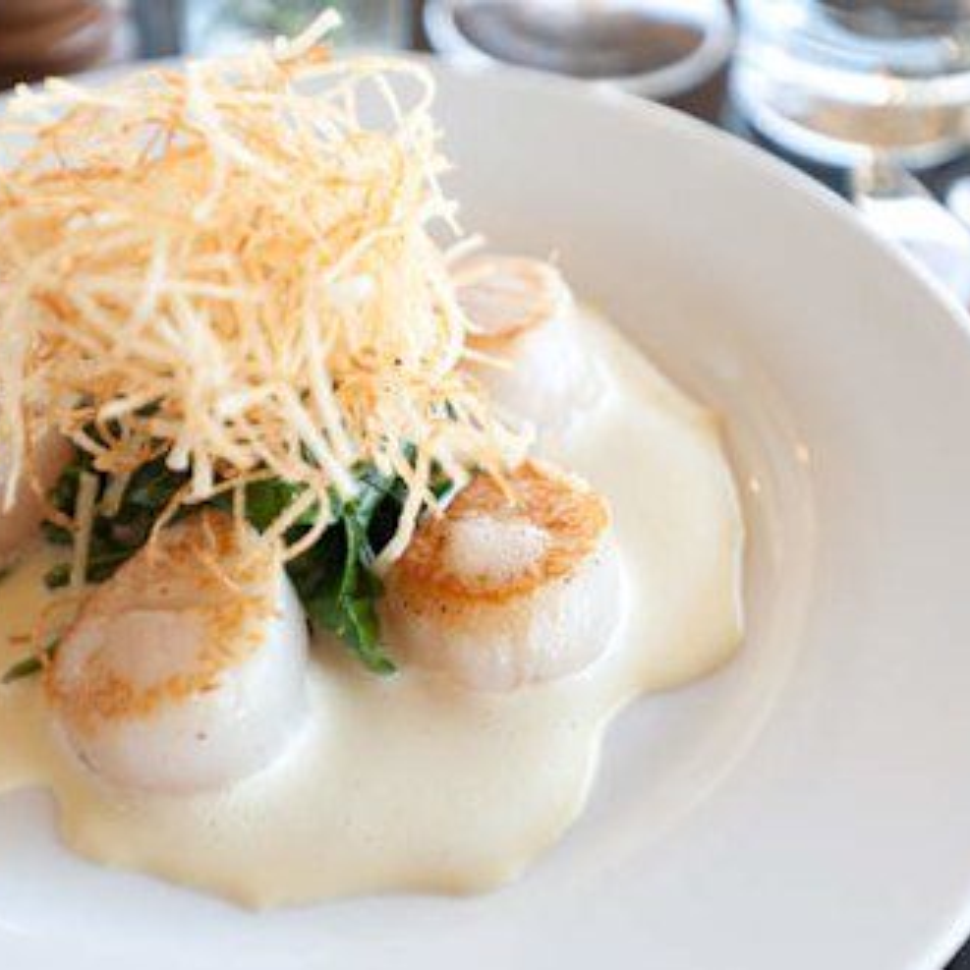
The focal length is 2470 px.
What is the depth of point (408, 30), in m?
0.63
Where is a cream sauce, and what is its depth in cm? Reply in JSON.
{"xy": [361, 729], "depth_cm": 43.1}
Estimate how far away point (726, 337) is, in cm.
49.4
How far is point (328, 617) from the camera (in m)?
0.44
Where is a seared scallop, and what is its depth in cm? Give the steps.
Location: (184, 664)
Edge pixels: (110, 782), (263, 541)
Span in the image = sqrt((263 - 110)^2 + (782 - 541)^2) = 285 px
Physical span: about 4.8 cm
Depth = focal length * physical span / span in the image = 2470 * 4.8 / 285 = 41.6 cm
